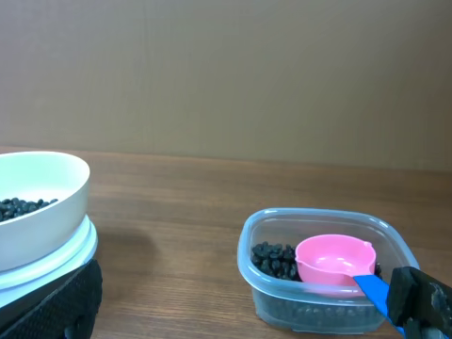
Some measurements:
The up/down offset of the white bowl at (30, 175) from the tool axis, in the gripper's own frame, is 0.093 meters down.
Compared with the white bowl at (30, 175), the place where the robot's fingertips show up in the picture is lower.
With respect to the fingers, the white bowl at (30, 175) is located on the left.
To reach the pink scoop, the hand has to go right.
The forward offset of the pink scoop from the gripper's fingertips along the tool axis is 0.177 meters.
